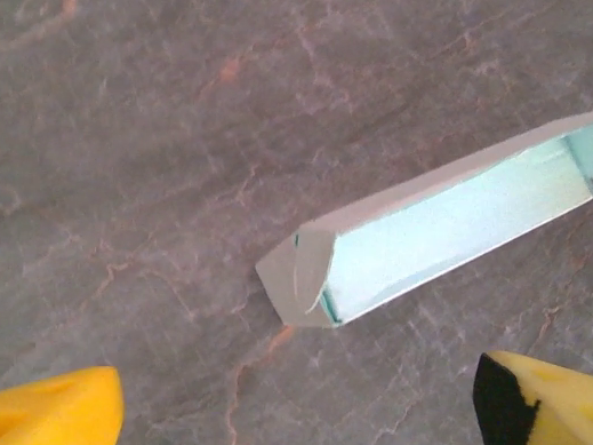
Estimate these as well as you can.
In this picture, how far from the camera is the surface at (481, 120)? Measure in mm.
343
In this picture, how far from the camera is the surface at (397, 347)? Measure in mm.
286
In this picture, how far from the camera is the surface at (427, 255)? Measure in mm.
195
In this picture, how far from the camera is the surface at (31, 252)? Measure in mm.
253
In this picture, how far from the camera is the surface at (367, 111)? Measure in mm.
322
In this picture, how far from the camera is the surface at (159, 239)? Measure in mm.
270
